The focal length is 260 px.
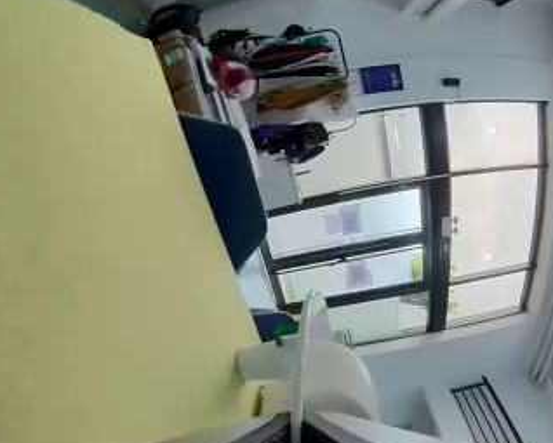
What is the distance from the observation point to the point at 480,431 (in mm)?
2701

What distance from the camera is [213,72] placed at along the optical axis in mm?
1972

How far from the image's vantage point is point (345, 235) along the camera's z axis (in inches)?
142.37

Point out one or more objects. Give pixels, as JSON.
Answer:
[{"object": "plate", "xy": [306, 350]}]

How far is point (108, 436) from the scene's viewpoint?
16.6 centimetres

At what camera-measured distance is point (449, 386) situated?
12.251ft

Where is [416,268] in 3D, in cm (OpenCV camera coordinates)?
(210.9, 63.8, 362.1)

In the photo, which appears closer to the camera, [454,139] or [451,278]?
[454,139]

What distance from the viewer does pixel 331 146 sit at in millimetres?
3308

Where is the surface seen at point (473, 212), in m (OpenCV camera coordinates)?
(2.824, -0.255, 3.310)

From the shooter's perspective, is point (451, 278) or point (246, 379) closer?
point (246, 379)

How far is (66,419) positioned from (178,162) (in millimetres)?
427

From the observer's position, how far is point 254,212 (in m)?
0.659

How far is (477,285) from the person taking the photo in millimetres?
3574

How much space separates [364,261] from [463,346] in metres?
2.420

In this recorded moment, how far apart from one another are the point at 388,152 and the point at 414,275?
1.865 m

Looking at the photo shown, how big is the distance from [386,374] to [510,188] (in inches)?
142.12
